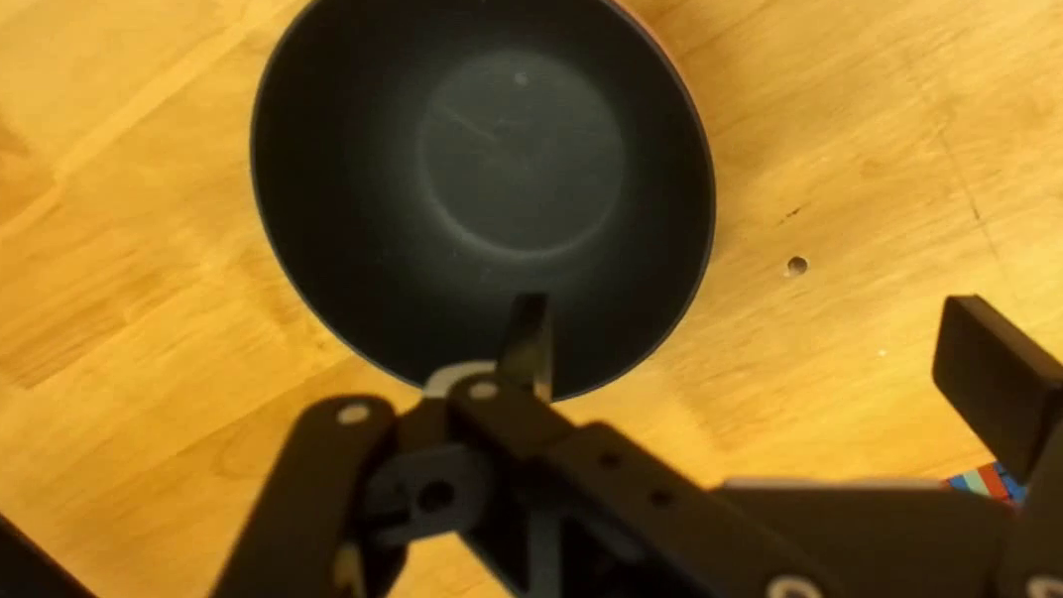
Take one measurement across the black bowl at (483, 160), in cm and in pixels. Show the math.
Physical size ≈ 18.0 cm
Edges: (252, 145), (713, 193)
Size in the image = sqrt((713 - 252)^2 + (193 - 145)^2) = 463 px
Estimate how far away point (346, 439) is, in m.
0.10
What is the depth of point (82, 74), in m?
0.34
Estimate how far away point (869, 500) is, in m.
0.09
